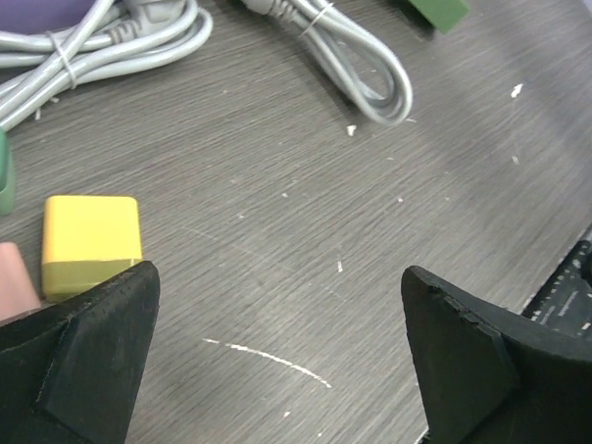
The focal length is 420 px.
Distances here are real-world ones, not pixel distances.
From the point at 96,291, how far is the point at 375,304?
0.20 meters

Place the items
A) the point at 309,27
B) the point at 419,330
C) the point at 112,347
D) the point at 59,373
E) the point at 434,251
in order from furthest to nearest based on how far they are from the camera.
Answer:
the point at 434,251 > the point at 309,27 > the point at 419,330 > the point at 112,347 > the point at 59,373

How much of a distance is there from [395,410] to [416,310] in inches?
6.13

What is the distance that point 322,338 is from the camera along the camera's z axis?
0.824ft

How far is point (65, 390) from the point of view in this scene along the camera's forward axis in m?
0.08

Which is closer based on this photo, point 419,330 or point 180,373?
point 419,330

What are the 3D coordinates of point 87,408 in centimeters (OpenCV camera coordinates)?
(-4.7, 4.2, 9.4)

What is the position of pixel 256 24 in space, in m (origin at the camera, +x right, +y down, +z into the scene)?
(-0.029, -0.143, 0.304)

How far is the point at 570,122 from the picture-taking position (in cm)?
46.9

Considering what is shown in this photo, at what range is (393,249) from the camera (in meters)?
0.30

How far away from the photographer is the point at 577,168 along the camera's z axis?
445 millimetres

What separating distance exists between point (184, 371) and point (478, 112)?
34.0 centimetres

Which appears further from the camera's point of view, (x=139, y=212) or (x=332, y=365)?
(x=332, y=365)

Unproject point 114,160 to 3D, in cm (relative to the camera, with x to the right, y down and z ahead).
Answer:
(-9.9, -3.4, 22.7)

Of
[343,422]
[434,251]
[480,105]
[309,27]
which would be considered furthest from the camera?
[480,105]

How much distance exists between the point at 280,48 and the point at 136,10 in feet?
0.37

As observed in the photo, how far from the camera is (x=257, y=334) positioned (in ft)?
0.77

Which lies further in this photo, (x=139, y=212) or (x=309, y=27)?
(x=309, y=27)

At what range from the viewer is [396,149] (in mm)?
329

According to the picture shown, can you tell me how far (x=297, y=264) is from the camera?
259 millimetres

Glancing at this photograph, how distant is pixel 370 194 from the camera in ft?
0.99

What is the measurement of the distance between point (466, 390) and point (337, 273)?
0.17 meters

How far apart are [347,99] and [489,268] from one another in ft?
0.57
